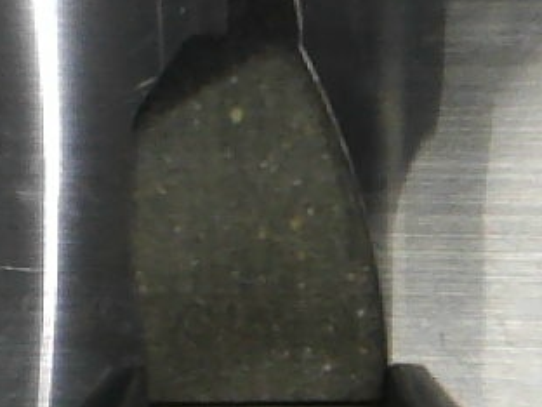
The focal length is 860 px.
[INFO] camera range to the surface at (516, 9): 5.9 inches.
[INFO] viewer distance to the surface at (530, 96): 5.9 inches.
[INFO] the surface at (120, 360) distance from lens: 6.1 inches.
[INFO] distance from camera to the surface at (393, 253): 6.0 inches.
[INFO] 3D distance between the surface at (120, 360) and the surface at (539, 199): 3.2 inches.
